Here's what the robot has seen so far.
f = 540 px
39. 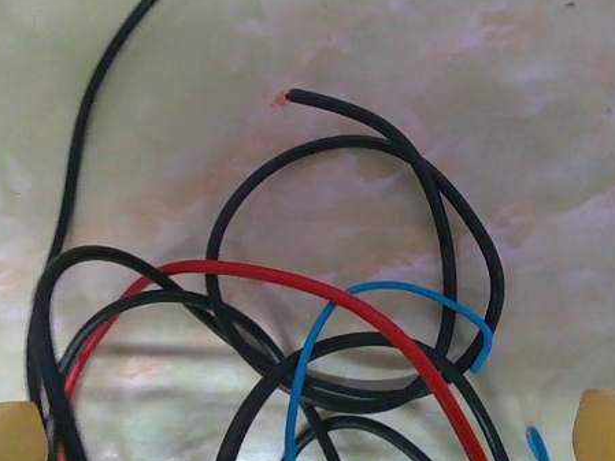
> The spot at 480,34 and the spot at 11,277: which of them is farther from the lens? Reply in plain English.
The spot at 11,277 is deeper.
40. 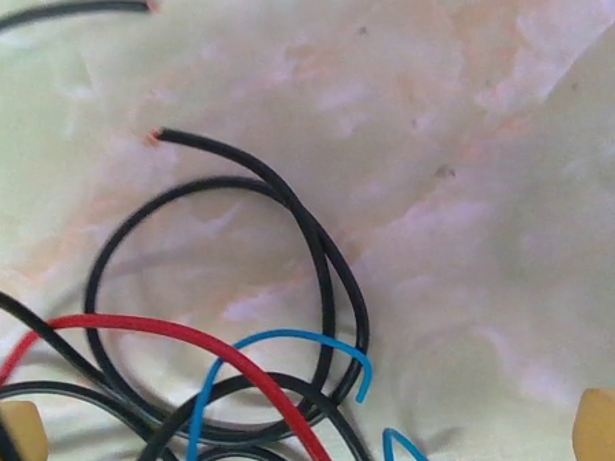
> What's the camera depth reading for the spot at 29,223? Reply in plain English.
Close to 15 cm.
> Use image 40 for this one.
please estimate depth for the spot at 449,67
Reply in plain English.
Its depth is about 13 cm.
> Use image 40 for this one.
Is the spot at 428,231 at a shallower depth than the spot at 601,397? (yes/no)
No.
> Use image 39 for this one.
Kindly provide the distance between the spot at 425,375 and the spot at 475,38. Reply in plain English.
8 cm
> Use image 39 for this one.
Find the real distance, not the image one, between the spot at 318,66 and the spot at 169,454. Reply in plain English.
That's roughly 11 cm.
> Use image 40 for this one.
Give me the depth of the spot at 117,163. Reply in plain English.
Maybe 15 cm.
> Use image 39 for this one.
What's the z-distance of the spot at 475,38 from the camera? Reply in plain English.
Its depth is about 13 cm.
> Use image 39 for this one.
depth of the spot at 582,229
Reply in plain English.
It's roughly 13 cm from the lens.
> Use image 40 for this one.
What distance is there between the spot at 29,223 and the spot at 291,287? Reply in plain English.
I get 8 cm.
